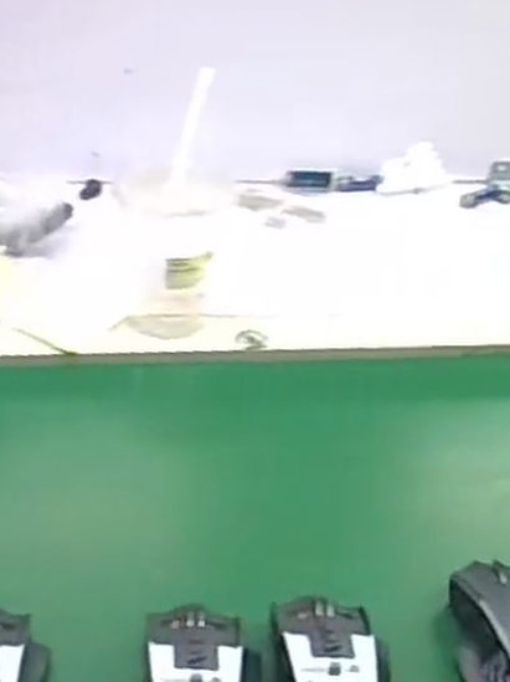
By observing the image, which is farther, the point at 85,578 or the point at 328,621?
the point at 85,578

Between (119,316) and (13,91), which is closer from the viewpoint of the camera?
(119,316)

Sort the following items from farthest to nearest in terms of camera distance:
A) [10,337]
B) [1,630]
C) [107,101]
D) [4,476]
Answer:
1. [107,101]
2. [4,476]
3. [10,337]
4. [1,630]

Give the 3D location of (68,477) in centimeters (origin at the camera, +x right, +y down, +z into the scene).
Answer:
(-17.2, 12.5, 90.1)

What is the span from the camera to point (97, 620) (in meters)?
0.894

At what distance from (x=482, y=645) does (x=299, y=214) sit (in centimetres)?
52.8

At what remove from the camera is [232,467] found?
0.934 meters

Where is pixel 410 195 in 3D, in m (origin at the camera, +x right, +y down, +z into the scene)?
(0.156, -0.145, 1.074)

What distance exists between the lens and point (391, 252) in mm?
985

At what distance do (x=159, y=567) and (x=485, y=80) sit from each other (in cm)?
58.2

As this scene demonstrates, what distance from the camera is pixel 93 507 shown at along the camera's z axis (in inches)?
35.73

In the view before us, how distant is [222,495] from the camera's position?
932 mm

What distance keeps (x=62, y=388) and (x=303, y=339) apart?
0.733ft

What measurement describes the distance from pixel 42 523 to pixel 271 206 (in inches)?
15.17

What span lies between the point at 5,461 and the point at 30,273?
16.9cm

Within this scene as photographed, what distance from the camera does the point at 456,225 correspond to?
1.034 meters

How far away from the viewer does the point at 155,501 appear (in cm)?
92.2

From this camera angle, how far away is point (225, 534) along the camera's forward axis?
0.929 metres

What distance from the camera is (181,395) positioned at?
0.927 m

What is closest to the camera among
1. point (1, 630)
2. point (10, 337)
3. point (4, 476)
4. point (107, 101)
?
point (1, 630)

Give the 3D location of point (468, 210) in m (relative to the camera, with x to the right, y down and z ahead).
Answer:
(0.212, -0.127, 1.058)

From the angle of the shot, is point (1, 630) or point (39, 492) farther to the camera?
point (39, 492)

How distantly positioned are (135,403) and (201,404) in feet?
0.203
